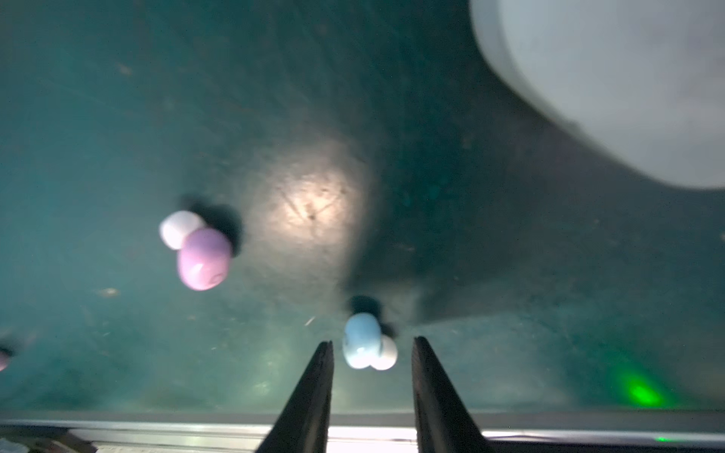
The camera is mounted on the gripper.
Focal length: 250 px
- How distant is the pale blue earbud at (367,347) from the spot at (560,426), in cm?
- 11 cm
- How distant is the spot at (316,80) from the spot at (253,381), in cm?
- 16 cm
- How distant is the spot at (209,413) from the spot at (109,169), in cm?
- 18 cm
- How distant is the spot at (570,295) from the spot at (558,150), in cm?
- 5 cm
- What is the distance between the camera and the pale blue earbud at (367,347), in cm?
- 9 cm
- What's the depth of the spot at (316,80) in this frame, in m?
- 0.06 m
